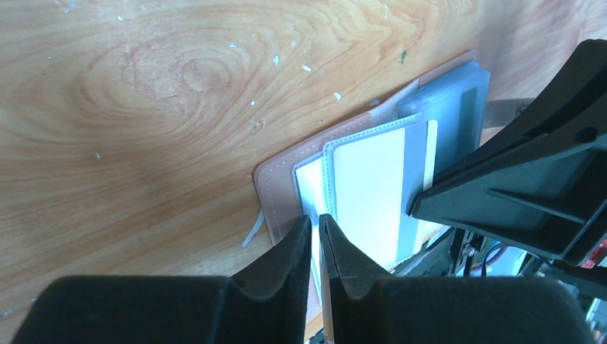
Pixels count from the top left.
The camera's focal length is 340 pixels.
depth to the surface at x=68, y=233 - 0.091 m
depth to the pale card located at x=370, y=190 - 0.164 m
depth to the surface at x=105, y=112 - 0.086 m
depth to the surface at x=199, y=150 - 0.107 m
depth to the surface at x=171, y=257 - 0.115 m
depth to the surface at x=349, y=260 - 0.091 m
